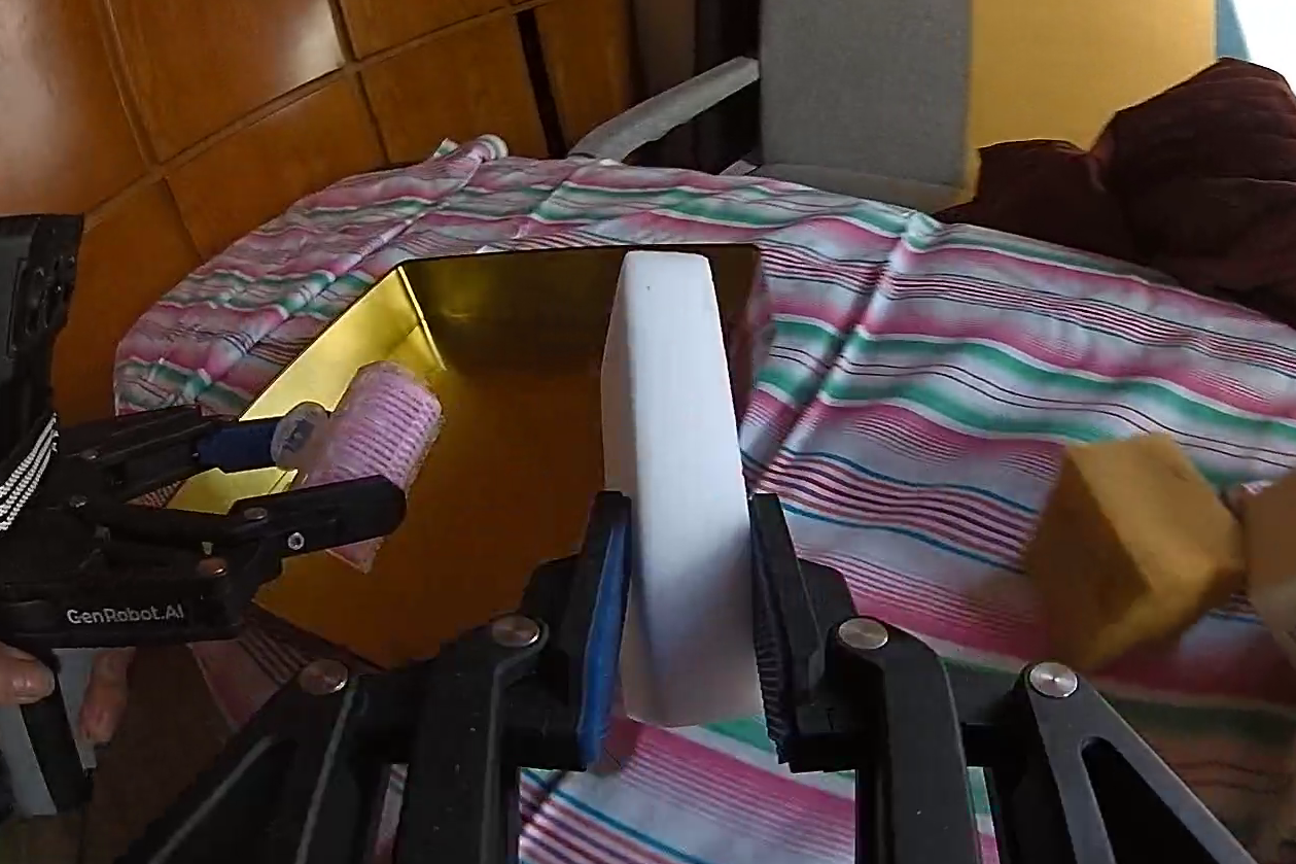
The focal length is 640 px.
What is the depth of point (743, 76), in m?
1.012
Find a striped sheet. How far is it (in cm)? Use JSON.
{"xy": [942, 358], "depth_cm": 31.9}
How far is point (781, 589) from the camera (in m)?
0.088
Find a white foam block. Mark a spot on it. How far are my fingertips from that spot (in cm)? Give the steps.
Where the fingertips would meet: at (688, 518), depth ≈ 12.9 cm
White foam block: at (675, 443), depth ≈ 11.9 cm
Forward = object depth - fingertip depth = 11.9 - 12.9 = -1.0 cm
Right of the fingertips ≈ -0.3 cm
Down from the fingertips ≈ -1.8 cm
Total distance = sqrt(forward^2 + right^2 + down^2) = sqrt((-1.0)^2 + (-0.3)^2 + (-1.8)^2) = 2.1 cm
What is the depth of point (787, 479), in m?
0.273
